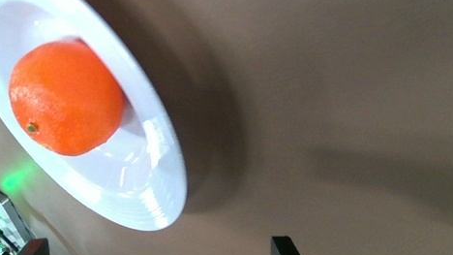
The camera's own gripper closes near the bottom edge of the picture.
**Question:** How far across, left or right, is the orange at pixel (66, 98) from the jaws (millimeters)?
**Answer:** My estimate is 57 mm left.

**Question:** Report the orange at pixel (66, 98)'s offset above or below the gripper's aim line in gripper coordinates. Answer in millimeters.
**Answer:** Move the gripper 58 mm up.

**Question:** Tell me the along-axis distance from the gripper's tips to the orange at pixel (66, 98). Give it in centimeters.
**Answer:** Roughly 5.7 cm ahead of the tips.

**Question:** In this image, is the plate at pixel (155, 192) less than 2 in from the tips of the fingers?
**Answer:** nope

